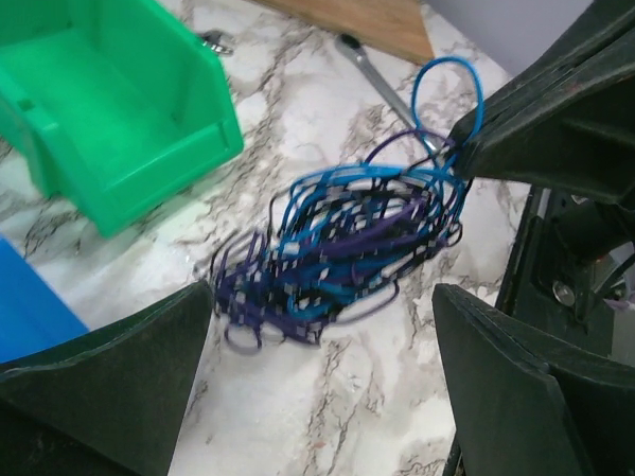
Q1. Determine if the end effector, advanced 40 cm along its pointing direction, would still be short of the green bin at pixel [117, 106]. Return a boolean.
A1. false

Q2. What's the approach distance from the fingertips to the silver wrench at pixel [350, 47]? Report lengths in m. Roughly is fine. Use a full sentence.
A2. Projected onto the approach axis, the distance from the fingertips to the silver wrench at pixel [350, 47] comes to 0.40 m.

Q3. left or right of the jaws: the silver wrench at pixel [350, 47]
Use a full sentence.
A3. With respect to the fingers, the silver wrench at pixel [350, 47] is located on the right.

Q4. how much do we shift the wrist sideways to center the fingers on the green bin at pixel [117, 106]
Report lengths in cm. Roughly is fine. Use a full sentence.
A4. Compared with the fingertips, the green bin at pixel [117, 106] sits off to the side by 16 cm to the left.

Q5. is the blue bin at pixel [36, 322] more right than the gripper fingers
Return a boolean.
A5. false

